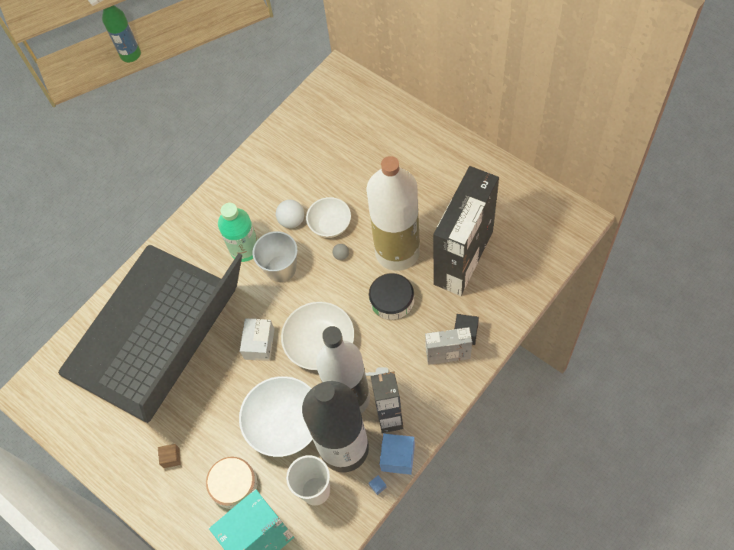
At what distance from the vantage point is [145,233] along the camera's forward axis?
112.51 inches

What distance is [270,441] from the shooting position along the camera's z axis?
5.253 feet

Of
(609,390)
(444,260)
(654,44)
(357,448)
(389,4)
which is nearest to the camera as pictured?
(654,44)

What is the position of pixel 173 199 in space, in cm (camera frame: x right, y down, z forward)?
(-62.4, -24.4, 290.6)

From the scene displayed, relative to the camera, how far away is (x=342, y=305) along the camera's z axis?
1.71 metres

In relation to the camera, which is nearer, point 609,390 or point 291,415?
point 291,415

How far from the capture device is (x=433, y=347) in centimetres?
157.5

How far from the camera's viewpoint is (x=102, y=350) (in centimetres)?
169.6

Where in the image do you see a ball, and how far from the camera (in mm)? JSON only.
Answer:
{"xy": [290, 214], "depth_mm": 1750}

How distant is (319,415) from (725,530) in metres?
1.49

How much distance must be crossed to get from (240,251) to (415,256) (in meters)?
0.34

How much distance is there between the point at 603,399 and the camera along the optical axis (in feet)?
8.26

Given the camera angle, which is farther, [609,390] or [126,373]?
[609,390]

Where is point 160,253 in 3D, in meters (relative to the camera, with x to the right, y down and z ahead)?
(-0.408, -0.043, 1.779)

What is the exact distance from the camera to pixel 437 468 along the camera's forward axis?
246.4 centimetres

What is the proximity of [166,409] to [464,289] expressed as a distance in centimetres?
59.9

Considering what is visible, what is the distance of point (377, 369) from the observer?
5.411 ft

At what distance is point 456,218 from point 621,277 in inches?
50.55
